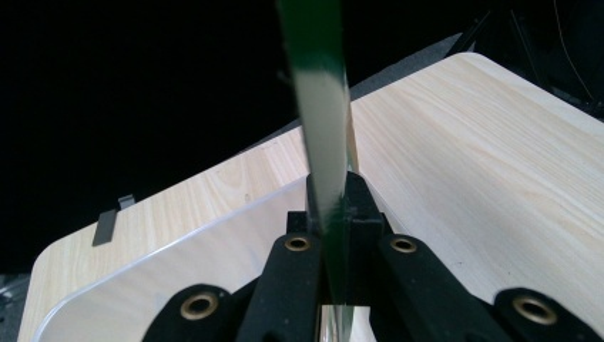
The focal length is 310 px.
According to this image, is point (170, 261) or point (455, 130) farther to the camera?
point (455, 130)

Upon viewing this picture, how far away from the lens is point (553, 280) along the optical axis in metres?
0.229

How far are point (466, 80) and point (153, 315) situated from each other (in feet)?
1.380

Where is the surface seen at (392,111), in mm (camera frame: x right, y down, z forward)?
(111, -73, 376)

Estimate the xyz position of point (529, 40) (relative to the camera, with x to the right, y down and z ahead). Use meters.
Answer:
(0.774, -0.446, 1.039)

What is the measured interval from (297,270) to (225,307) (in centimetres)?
1.6

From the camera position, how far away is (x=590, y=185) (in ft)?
0.874

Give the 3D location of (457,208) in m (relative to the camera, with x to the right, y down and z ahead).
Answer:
(0.144, 0.034, 0.282)

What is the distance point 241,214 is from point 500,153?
0.261 m

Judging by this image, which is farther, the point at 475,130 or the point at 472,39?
the point at 472,39

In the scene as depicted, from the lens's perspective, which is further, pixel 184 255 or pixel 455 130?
pixel 455 130

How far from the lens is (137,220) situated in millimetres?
360

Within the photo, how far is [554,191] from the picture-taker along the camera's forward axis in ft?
0.886

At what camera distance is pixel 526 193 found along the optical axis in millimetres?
275

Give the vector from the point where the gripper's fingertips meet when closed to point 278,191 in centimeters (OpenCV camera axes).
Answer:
(-2.5, 0.6, 11.2)

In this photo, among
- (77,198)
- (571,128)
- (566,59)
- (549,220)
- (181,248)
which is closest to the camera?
(181,248)

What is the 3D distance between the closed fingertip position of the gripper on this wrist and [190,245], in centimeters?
14.6

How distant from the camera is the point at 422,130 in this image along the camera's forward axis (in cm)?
34.8

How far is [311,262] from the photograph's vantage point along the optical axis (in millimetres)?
66

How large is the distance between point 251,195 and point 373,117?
17.4 cm

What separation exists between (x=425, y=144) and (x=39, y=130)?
860 millimetres

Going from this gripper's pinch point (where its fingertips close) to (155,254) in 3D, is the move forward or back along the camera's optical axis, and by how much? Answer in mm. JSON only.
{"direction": "forward", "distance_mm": 101}

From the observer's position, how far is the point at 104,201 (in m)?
0.940

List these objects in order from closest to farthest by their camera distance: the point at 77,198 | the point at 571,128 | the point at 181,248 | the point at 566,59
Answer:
1. the point at 181,248
2. the point at 571,128
3. the point at 77,198
4. the point at 566,59

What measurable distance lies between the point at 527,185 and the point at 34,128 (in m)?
0.955

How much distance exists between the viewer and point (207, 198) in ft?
1.169

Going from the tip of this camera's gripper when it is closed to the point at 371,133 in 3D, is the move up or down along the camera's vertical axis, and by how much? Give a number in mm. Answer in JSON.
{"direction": "up", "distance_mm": 54}
